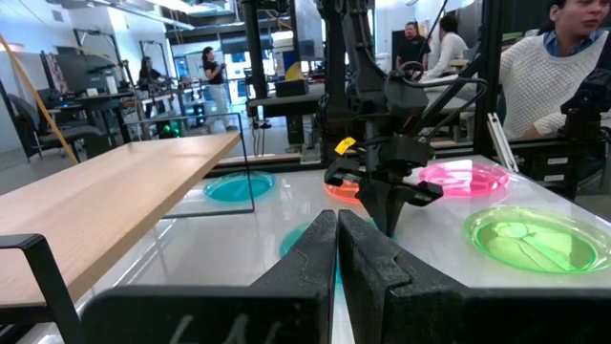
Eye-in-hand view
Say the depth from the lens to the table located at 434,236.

16.9 inches

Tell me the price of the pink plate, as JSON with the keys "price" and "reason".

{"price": null, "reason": "The photo can't show what the plate cost."}

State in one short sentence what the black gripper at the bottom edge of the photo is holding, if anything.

The gripper's fingers look closed together, and they don't appear to be holding anything.

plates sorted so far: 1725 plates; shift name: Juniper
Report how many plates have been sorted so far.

1725 plates

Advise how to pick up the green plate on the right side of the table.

Grip it gently by the rim and keep it level so whatever is resting on it doesn't slide off.

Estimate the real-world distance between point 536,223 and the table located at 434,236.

5.7 inches

